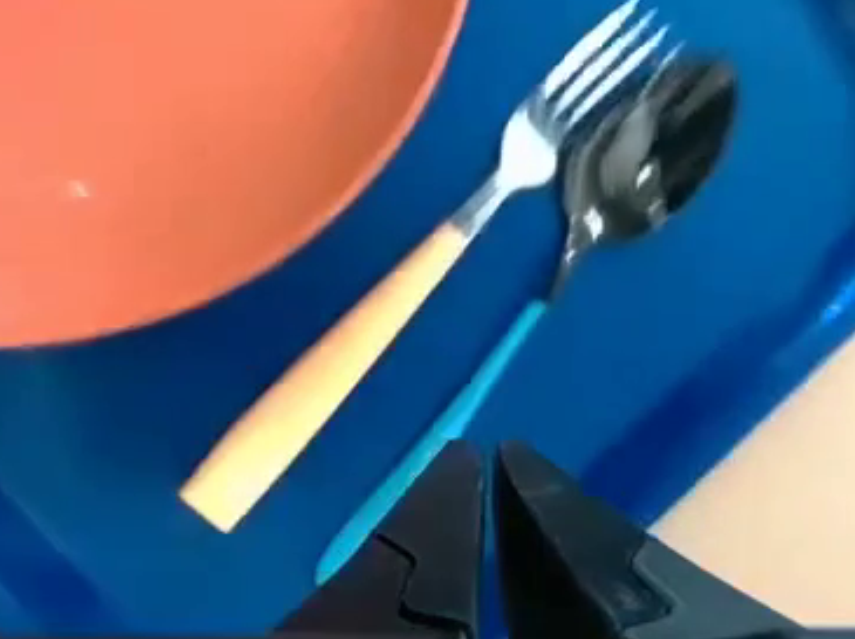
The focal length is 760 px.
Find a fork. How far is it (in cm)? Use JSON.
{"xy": [275, 429], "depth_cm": 23.3}
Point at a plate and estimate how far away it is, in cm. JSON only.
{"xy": [29, 132], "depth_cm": 20.8}
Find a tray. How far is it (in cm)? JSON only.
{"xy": [8, 452], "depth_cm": 22.7}
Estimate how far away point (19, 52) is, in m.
0.208
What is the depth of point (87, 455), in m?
0.233
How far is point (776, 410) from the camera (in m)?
0.301
